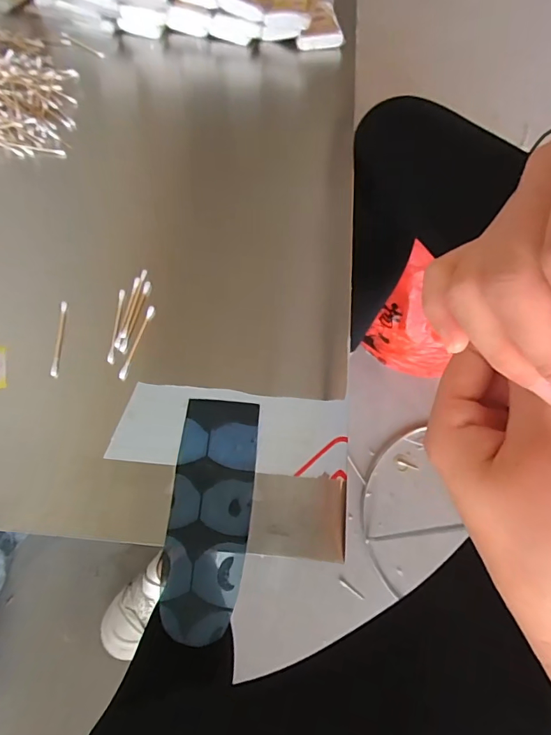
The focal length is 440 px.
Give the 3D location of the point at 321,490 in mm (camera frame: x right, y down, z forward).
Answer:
(36, 96, 339)

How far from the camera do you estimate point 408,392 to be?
0.830 meters

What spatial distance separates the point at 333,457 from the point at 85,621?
62.6 centimetres

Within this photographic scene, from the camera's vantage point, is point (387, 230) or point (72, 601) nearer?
point (387, 230)

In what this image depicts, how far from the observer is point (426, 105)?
448 mm

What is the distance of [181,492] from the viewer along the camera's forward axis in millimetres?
339

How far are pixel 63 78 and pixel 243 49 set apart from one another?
219 millimetres

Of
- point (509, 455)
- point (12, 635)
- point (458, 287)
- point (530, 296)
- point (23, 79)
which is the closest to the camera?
point (530, 296)

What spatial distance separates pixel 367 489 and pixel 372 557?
11.0 centimetres

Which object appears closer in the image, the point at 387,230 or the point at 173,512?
the point at 173,512

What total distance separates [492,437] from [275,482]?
19.4 cm

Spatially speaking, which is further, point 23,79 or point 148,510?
point 23,79

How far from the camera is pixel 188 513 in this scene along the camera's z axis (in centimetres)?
33.2

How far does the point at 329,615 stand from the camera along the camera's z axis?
701mm

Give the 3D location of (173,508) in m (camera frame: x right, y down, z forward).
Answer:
(-0.078, 0.107, 0.334)

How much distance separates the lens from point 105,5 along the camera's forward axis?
516 mm

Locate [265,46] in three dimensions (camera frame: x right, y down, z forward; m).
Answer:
(-0.012, -0.401, 0.545)

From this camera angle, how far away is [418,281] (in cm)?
67.5

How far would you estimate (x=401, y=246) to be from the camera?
1.753 feet

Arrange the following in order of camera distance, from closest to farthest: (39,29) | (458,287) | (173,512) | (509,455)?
(458,287), (509,455), (173,512), (39,29)

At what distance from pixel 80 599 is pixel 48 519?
52.4 centimetres

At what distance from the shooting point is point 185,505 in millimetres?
335

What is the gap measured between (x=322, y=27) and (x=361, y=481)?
671mm
